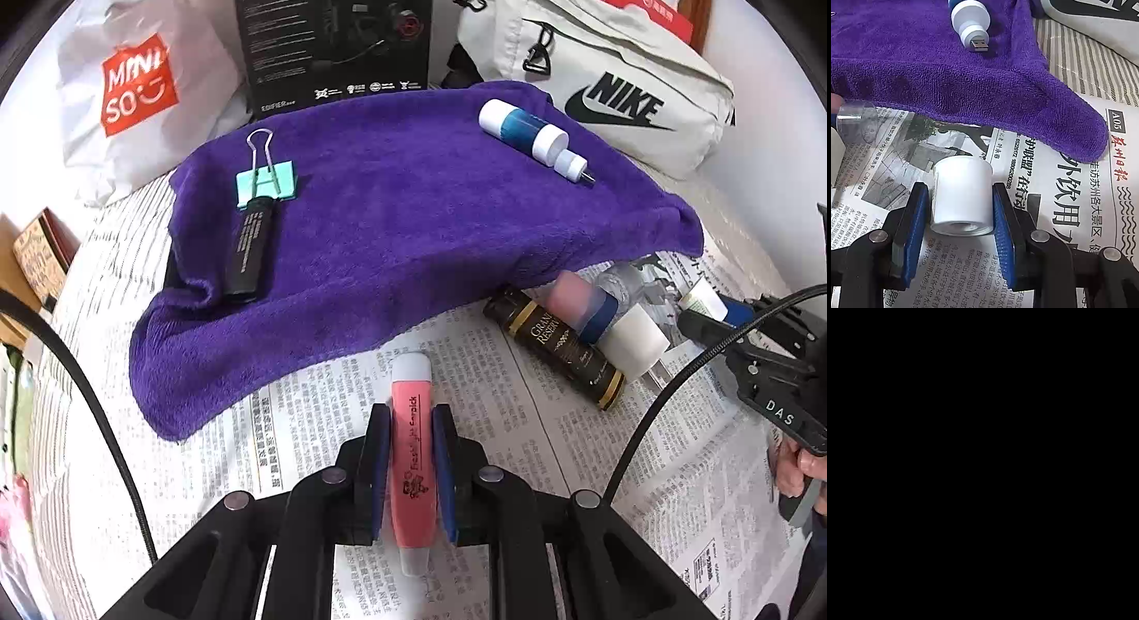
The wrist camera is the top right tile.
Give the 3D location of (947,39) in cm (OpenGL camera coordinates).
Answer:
(-3.4, 10.7, -20.8)

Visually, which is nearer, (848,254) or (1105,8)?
(848,254)

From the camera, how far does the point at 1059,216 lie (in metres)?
0.124

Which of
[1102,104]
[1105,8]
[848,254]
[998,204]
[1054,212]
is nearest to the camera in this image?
[848,254]

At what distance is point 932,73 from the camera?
130mm

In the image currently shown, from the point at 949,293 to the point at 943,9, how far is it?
0.285m

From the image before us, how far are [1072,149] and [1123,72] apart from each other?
0.480 ft

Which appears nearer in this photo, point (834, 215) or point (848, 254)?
point (848, 254)

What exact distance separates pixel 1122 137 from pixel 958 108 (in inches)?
4.53

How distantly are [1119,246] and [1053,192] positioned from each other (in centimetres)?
5.1

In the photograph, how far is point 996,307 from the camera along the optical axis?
0.312 ft

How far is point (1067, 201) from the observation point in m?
0.129

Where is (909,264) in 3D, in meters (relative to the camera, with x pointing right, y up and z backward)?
(-0.023, -0.037, -0.070)

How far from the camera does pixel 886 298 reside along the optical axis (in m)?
0.092

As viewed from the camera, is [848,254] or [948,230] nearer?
[848,254]

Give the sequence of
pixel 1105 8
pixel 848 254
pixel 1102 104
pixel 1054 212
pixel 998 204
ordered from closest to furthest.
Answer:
pixel 848 254 < pixel 998 204 < pixel 1054 212 < pixel 1102 104 < pixel 1105 8

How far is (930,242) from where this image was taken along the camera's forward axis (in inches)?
4.42

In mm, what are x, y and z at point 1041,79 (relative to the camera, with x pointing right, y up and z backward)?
(32, 40, -127)

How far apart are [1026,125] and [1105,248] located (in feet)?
0.299

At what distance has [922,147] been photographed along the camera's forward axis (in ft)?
0.478

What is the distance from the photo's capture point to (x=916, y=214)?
9.0 centimetres

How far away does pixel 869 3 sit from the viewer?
0.258 metres

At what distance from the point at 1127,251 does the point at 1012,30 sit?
0.670ft
